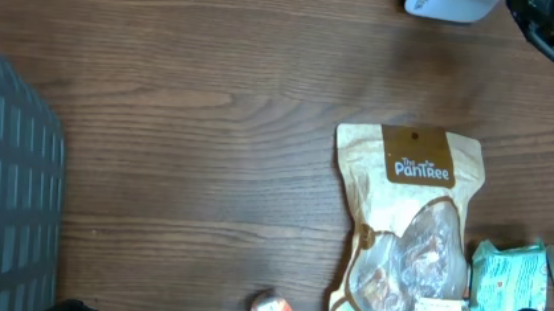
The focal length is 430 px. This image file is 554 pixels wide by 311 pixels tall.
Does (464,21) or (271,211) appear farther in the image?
(464,21)

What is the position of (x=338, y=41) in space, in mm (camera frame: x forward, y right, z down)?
(442, 63, -116)

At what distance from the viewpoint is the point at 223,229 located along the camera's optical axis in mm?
403

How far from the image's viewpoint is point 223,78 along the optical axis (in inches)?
16.74

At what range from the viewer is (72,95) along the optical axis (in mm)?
410

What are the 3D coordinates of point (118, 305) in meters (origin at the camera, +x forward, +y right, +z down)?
(0.385, -0.141, 0.134)

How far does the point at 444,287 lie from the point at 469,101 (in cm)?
19.6

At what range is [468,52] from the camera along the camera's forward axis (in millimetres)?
454

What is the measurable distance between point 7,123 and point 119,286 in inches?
7.62

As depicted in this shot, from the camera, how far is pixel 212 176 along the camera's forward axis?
41.0cm

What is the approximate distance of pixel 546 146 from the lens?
17.56 inches

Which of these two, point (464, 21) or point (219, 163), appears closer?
point (219, 163)

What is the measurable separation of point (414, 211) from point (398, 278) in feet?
0.20

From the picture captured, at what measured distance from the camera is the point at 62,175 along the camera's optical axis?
0.39 metres

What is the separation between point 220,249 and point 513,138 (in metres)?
0.32

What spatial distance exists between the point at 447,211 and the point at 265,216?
6.71 inches

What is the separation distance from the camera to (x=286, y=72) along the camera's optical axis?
0.43 m

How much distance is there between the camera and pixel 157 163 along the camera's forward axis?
1.336 ft

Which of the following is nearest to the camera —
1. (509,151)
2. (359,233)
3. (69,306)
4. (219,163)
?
(69,306)

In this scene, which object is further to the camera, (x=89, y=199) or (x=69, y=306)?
(x=89, y=199)

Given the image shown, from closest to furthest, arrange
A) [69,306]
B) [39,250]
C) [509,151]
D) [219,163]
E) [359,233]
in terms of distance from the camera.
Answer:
1. [69,306]
2. [39,250]
3. [359,233]
4. [219,163]
5. [509,151]

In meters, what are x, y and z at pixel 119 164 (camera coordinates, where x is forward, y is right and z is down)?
(0.404, -0.144, 0.009)

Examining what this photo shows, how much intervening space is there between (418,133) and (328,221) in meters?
0.13
